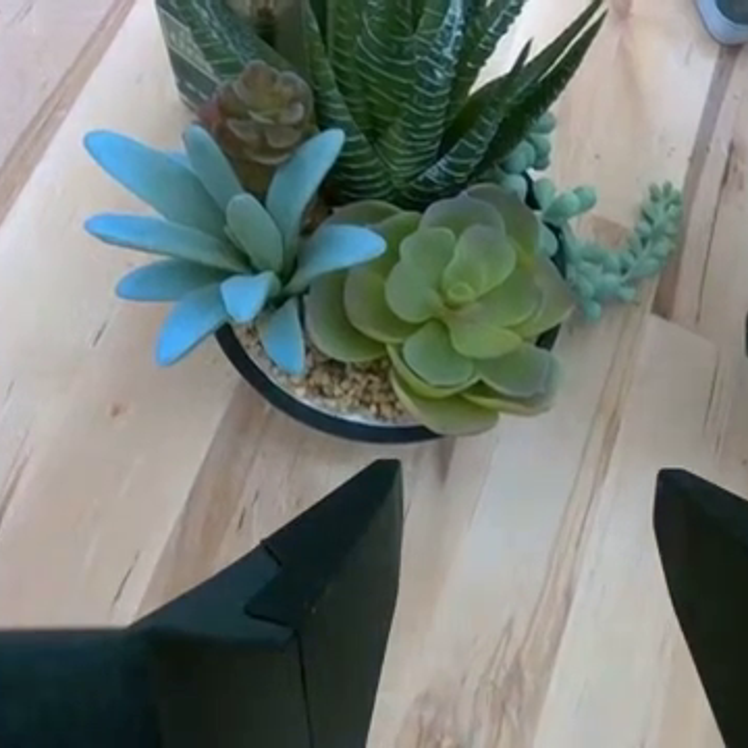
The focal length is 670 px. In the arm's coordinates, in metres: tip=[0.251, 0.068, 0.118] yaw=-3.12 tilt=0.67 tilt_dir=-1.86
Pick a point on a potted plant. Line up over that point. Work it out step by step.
Potted plant: pixel (406, 271)
Going straight down, the gripper lands at: (415, 530)
Gap right in the picture: about -0.018 m
Gap up in the picture: about 0.054 m
Picture right, in the arm's axes = (cos(yaw), sin(yaw)) = (cos(-3.12), sin(-3.12)) = (-1.000, -0.022)
Picture up, in the arm's axes = (-sin(yaw), cos(yaw)) = (0.022, -1.000)
Move = gap right * picture right + gap up * picture up = -0.018 * (-1.000, -0.022) + 0.054 * (0.022, -1.000) = (0.019, -0.054) m
New position = tip + move = (0.251, 0.068) + (0.019, -0.054) = (0.270, 0.014) m
Distance to move = sqrt(0.019^2 + (-0.054)^2) = 0.057 m
Lined up before the move (within 0.02 m)? 0.057 >= 0.02, so no
